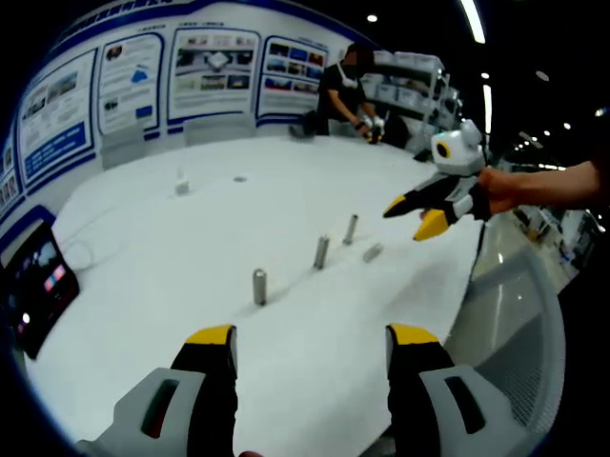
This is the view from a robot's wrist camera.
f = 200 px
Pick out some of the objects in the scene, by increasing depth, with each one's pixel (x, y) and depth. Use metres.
silver metal cylinder: [259, 277], 0.211 m
silver metal cylinder: [323, 242], 0.280 m
small white object: [370, 254], 0.338 m
silver metal cylinder: [348, 239], 0.362 m
small white object: [182, 188], 0.410 m
gray mesh chair: [200, 130], 0.854 m
white storage bin: [410, 98], 1.835 m
information poster: [292, 72], 1.893 m
white storage bin: [385, 92], 2.047 m

